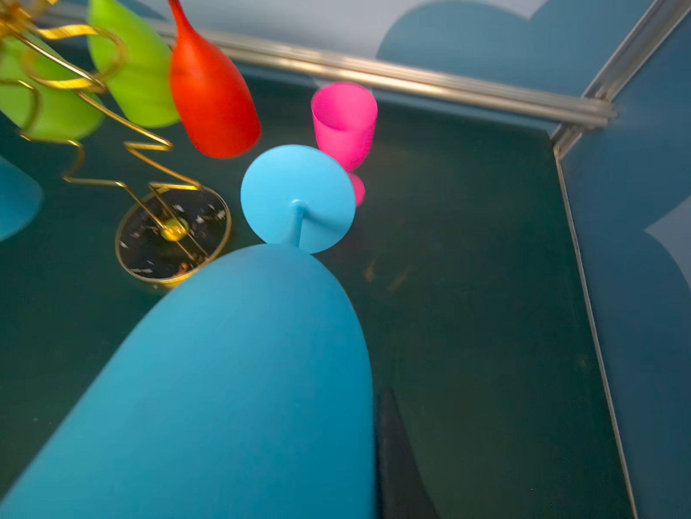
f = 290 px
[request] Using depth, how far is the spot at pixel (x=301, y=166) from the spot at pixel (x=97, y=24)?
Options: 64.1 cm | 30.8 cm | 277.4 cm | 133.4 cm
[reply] 30.8 cm
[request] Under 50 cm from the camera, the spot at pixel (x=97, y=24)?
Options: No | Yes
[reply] Yes
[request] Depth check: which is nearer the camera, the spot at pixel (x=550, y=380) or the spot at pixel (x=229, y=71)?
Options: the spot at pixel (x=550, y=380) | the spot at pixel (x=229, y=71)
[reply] the spot at pixel (x=229, y=71)
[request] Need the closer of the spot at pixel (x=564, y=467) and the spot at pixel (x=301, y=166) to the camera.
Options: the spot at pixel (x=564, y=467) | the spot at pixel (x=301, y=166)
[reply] the spot at pixel (x=301, y=166)
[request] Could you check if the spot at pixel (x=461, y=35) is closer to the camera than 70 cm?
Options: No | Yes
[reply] Yes
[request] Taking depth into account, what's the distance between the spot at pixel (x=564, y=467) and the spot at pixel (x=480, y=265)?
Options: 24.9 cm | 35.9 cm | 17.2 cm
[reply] 24.9 cm
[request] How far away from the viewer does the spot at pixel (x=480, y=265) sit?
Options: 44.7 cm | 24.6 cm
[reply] 44.7 cm
